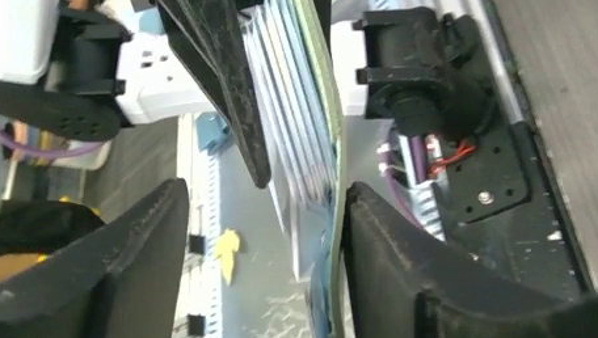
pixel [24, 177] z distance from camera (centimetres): 360.6
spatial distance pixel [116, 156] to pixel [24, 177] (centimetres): 65.2
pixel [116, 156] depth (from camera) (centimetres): 352.1
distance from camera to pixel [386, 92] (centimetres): 42.9
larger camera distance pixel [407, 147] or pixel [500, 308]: pixel [407, 147]
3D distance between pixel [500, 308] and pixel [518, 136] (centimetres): 45.5
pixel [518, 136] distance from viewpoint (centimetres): 48.9
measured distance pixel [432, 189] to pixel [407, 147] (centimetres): 5.5
